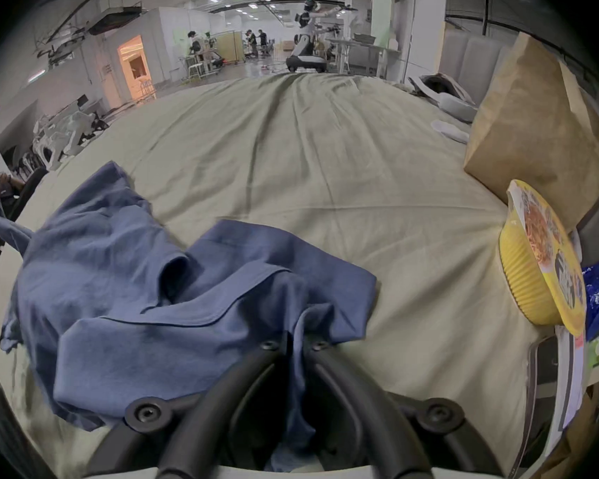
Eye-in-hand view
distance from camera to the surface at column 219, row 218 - 6.5 inches
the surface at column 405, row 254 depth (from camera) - 5.7 inches
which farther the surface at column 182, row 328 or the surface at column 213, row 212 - the surface at column 213, row 212
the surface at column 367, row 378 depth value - 2.4 inches
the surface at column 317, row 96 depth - 14.5 inches
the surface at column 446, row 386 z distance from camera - 3.4 inches
